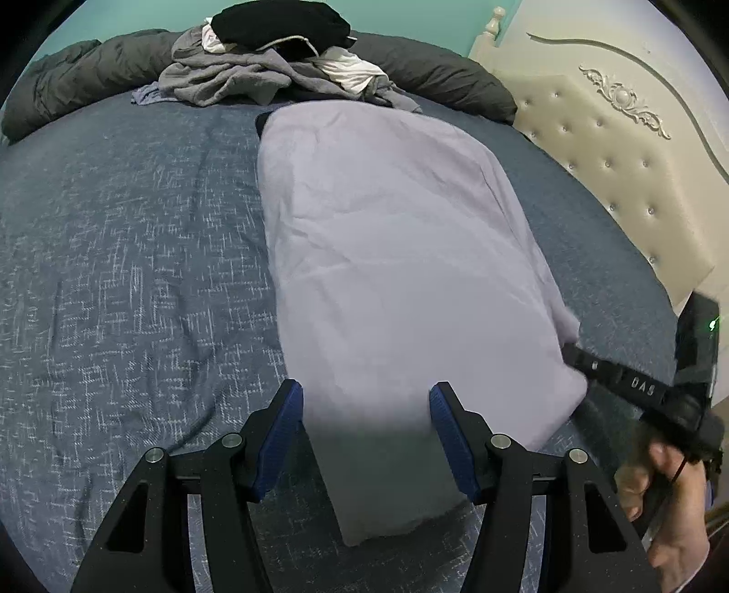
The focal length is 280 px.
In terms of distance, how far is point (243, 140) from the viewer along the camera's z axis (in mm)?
283

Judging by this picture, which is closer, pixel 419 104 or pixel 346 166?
pixel 346 166

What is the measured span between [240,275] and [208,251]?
3.4 centimetres

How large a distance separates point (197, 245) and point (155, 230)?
46mm

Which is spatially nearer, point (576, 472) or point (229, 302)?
point (576, 472)

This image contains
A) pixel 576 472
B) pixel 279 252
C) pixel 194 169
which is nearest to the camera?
pixel 576 472

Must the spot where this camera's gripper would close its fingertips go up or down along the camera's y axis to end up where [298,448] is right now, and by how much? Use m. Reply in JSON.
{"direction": "down", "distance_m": 0.042}

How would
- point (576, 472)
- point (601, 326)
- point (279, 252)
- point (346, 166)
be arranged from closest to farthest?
point (576, 472) < point (279, 252) < point (346, 166) < point (601, 326)

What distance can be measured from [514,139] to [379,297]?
90.1 cm

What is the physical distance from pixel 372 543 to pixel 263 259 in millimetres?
196

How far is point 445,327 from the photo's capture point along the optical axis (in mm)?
132

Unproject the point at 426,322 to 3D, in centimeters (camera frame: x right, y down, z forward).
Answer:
(2.9, 0.6, 13.1)

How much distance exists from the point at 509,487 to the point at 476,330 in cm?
9.2

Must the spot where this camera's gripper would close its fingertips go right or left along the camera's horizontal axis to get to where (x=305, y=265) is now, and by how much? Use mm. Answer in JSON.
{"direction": "left", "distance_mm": 30}

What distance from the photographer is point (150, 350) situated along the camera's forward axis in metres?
0.132

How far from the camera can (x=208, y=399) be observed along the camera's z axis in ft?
0.440

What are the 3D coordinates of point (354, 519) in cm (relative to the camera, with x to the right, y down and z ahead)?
(-0.5, 9.6, 10.3)

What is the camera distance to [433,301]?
13.6 cm

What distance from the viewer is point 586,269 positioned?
35.6 centimetres

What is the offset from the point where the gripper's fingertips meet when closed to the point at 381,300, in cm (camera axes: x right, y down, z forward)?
(0.8, -3.9, 0.4)

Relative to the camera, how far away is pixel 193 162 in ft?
0.757

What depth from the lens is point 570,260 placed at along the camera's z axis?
1.152ft

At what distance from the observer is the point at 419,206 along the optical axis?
170 millimetres

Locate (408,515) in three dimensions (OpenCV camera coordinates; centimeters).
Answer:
(2.1, 9.8, 10.7)

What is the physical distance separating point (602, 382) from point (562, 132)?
3.060 feet

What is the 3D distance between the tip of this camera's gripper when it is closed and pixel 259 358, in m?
0.069

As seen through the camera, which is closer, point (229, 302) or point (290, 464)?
point (290, 464)
